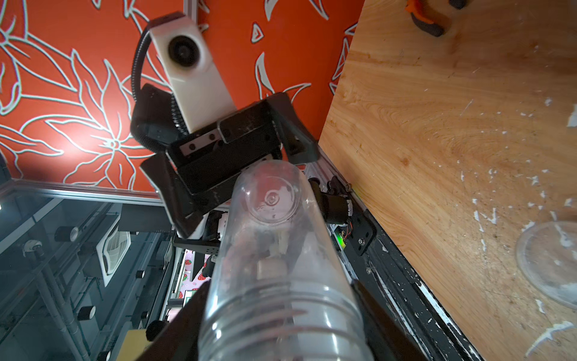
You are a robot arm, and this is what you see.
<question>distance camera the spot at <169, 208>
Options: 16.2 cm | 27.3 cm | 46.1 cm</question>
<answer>16.2 cm</answer>
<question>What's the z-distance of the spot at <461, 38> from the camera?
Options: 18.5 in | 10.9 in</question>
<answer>10.9 in</answer>
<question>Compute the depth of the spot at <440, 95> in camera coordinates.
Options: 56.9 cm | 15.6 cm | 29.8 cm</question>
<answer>29.8 cm</answer>
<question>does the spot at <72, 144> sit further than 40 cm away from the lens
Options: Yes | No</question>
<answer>Yes</answer>
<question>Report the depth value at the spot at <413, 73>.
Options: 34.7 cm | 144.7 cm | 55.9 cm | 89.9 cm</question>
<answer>34.7 cm</answer>
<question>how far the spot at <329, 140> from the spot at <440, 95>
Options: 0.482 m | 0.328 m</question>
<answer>0.328 m</answer>
